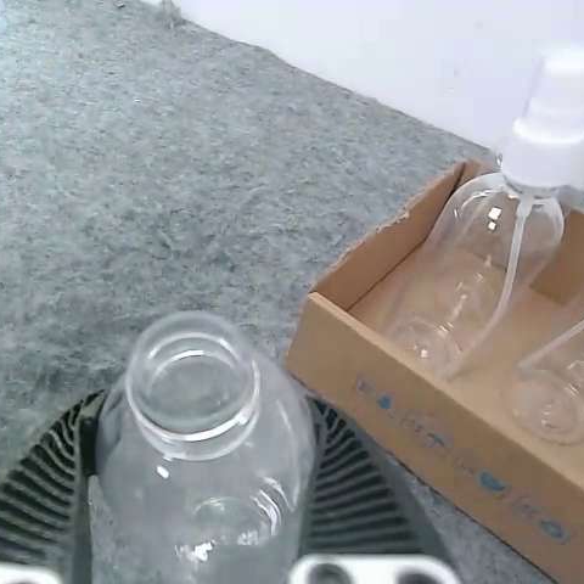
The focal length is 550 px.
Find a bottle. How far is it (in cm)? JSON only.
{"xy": [205, 444], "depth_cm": 11.2}
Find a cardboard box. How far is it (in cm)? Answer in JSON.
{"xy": [523, 486], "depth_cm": 19.1}
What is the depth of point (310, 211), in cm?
34.5
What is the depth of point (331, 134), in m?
0.41
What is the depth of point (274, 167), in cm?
37.4
